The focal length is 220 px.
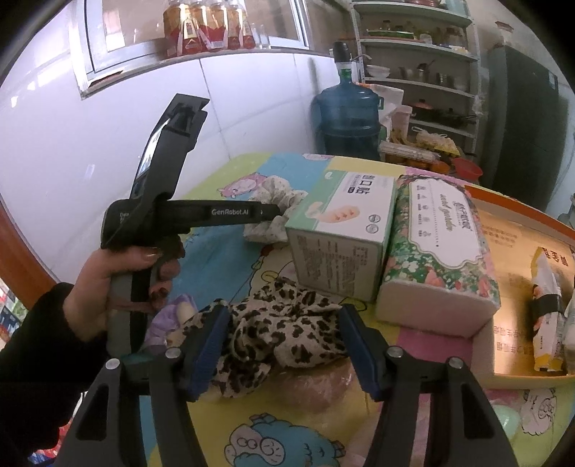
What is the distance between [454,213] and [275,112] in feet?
2.020

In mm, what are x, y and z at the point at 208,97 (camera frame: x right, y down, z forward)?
(-164, -329, 367)

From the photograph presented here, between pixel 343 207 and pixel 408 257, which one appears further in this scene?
pixel 343 207

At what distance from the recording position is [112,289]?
121 mm

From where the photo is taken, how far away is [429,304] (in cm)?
10.9

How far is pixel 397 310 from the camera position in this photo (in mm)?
128

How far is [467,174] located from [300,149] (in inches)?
32.09

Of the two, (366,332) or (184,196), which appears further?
(184,196)

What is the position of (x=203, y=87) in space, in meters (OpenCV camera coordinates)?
(-0.171, -0.344, 0.345)

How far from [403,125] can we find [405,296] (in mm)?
1328

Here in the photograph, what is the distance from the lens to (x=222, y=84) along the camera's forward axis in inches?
15.03

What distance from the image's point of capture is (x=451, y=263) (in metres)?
0.103

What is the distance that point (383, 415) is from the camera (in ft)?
0.157

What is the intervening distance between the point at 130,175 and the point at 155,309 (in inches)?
10.45

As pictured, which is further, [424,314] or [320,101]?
[320,101]

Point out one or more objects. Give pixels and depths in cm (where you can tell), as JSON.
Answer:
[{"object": "leopard-print scrunchie", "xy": [284, 334], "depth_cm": 10.3}, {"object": "floral tissue pack", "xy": [442, 244], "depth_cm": 11.3}, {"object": "white-and-green box", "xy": [341, 230], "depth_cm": 12.9}, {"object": "orange box", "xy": [521, 244]}]

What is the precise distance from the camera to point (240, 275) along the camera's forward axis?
20.8 centimetres

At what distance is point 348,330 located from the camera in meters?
0.097
